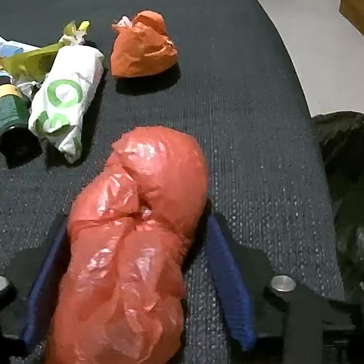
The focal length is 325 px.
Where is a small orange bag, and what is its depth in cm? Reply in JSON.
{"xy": [143, 46], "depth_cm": 18.3}
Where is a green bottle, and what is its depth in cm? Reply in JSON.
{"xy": [9, 117], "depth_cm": 16.9}
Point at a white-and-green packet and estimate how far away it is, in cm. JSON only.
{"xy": [65, 98], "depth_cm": 16.7}
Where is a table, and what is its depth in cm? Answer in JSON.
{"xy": [246, 96], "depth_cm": 18.2}
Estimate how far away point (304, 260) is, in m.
0.113
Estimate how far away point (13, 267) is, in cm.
8.0
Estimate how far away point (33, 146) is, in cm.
18.2
